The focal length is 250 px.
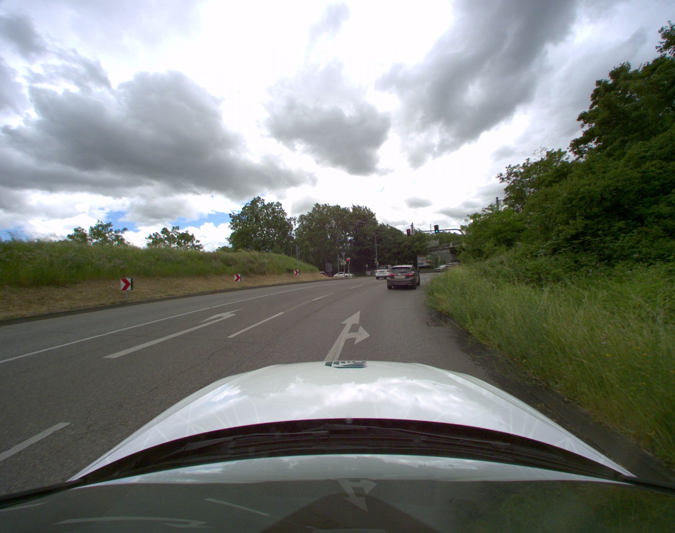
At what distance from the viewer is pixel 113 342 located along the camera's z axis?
17.0 feet

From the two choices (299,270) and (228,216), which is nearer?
(299,270)

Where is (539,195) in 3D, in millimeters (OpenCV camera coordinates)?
(8790, -3052, 11254)

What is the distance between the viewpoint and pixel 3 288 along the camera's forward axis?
9022mm

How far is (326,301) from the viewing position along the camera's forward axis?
1099cm

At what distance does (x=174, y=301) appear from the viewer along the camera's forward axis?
11502 millimetres

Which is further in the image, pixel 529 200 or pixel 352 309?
pixel 529 200

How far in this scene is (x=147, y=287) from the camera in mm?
13609

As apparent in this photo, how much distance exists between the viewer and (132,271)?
45.5 ft

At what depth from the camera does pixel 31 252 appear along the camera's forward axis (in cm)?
1137

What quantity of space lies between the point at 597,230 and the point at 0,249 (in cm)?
2345

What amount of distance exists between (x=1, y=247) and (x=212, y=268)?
9.80 metres

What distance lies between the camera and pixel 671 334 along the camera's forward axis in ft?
10.1

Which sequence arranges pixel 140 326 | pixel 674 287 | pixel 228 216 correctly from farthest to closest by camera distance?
pixel 228 216
pixel 140 326
pixel 674 287

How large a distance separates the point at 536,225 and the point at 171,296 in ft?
56.2

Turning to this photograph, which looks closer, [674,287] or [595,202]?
[674,287]

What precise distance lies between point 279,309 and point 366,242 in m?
56.9

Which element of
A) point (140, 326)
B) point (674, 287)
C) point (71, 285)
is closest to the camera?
point (674, 287)

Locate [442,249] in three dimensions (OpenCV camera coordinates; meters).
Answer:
(23.69, -3.65, 59.91)

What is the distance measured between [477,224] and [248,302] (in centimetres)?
2535

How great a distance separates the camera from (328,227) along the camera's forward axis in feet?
223

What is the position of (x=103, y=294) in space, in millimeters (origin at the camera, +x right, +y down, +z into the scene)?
(-10714, 1298, 11348)

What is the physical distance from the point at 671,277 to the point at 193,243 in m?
44.5
